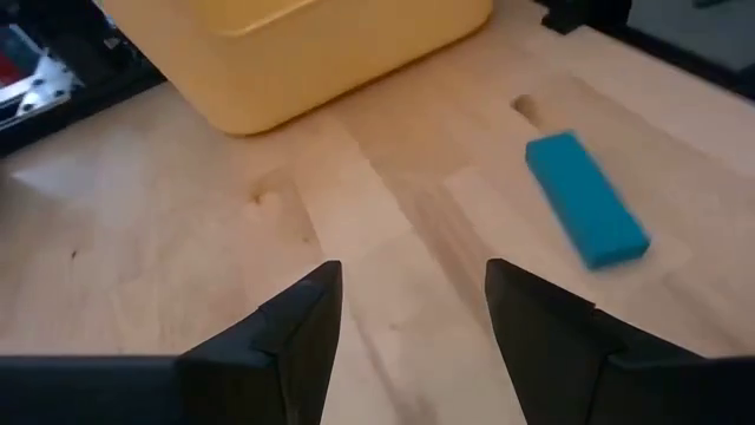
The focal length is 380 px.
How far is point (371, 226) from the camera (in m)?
0.205
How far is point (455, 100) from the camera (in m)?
0.251
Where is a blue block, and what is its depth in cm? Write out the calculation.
Position in the image: (585, 213)
Endpoints: (557, 216), (611, 183)
Size in the image = √((611 − 557)² + (216 − 183)²) = 63 px
True size ≈ 2.7 cm
Distance = focal length × true size / size in the image = 380 × 2.7 / 63 = 16.3 cm
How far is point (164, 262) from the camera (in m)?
0.227
